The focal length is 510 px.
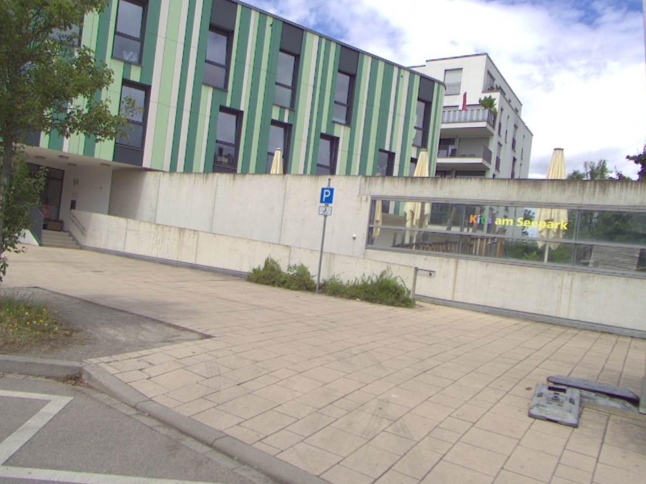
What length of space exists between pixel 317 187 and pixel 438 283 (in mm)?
4885

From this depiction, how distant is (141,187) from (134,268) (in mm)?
7294

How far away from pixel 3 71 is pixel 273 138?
63.9 feet

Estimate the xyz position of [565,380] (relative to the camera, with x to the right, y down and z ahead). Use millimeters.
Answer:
(2675, 1480, 5756)

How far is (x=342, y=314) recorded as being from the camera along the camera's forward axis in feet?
32.8

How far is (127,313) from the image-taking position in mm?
7742

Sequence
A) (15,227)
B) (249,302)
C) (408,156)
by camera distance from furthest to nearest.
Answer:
1. (408,156)
2. (249,302)
3. (15,227)

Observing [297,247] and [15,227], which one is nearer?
[15,227]

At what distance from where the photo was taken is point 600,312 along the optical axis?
11936 millimetres

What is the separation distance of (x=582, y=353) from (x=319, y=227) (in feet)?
29.8

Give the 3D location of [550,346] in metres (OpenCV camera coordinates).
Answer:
(3.89, 1.73, 8.92)

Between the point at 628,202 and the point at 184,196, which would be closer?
the point at 628,202

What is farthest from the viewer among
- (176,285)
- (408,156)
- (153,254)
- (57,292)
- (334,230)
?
(408,156)

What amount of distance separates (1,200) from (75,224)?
607 inches

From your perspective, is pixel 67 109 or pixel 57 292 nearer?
pixel 67 109

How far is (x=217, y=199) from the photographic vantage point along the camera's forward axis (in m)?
18.6

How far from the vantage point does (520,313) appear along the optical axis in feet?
42.0

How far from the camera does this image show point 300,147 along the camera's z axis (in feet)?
81.3

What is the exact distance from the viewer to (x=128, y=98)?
6.77m

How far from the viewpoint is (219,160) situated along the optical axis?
23.0 m

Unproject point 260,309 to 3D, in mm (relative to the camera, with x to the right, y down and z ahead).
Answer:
(-1179, 1224, 9550)

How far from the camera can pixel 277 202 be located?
56.1 feet

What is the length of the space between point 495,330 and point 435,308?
8.20 ft
